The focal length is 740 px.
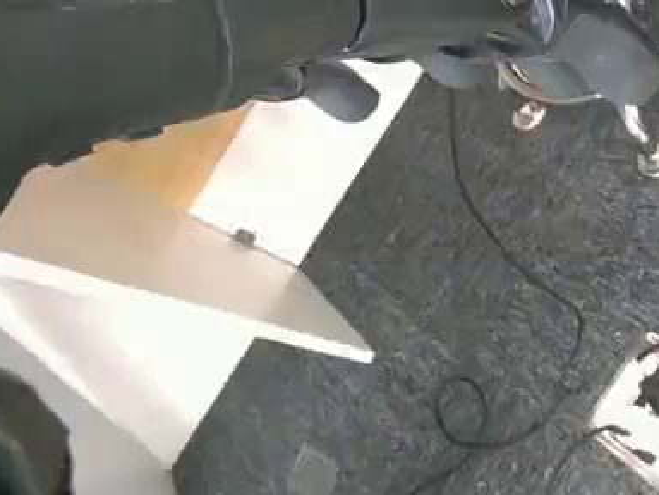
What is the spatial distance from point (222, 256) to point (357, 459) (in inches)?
12.23

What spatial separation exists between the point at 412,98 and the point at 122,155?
1.386 ft

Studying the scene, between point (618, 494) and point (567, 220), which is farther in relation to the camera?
point (567, 220)

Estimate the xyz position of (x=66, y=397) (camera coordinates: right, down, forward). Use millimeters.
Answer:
(-358, 210, 1076)

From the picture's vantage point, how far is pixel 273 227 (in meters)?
1.147

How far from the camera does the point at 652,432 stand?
622 millimetres

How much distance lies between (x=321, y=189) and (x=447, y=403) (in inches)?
17.45

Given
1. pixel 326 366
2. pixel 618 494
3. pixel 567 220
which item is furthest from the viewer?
pixel 326 366

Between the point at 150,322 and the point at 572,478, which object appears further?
the point at 150,322

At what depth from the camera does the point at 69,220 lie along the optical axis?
762 millimetres

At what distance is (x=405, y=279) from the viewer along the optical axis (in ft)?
3.209

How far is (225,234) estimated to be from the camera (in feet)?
3.627

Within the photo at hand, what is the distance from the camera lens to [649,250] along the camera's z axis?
70.5 cm

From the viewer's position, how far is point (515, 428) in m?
0.743

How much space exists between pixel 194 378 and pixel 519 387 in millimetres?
587

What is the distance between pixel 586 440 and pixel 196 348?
660 millimetres

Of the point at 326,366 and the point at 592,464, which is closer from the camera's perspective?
the point at 592,464

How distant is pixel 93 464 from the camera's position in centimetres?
102.9

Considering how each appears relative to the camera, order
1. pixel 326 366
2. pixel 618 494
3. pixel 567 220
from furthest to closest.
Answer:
pixel 326 366
pixel 567 220
pixel 618 494

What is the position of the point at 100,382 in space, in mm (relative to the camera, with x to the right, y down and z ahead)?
(-324, 197, 1117)

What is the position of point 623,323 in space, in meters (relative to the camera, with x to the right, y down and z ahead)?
(0.292, 0.075, 0.695)

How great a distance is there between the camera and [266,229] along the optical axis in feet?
3.760

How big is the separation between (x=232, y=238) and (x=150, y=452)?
374mm
